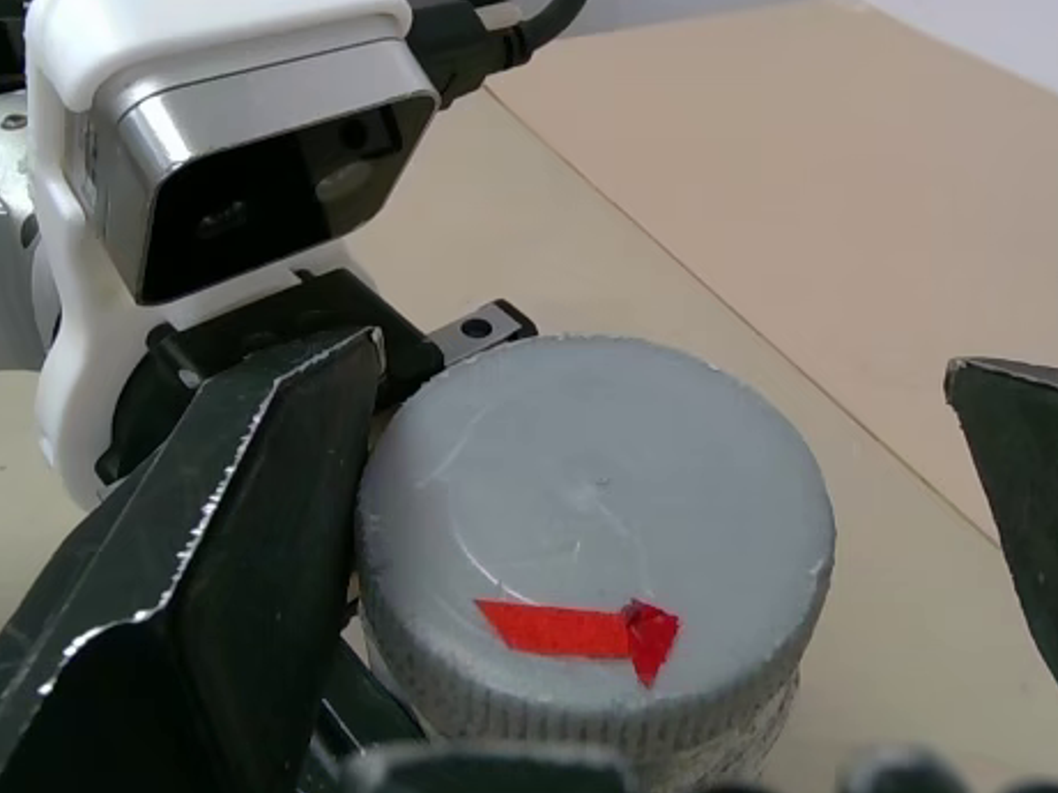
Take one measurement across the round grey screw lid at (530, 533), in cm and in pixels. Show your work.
True span ≈ 4.5 cm
Edge pixels: (365, 470), (810, 640)
Span in pixels = sqrt((810 - 365)^2 + (640 - 470)^2) = 476 px
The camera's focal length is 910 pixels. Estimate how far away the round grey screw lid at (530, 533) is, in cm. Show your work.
Distance = focal length * true span / span in pixels = 910 * 4.5 / 476 = 8.6 cm
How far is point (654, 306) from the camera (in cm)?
43.2
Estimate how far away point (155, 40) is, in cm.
10.5
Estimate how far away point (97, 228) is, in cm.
12.4
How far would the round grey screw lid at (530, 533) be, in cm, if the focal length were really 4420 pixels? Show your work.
Distance = focal length * true span / span in pixels = 4420 * 4.5 / 476 = 41.8 cm
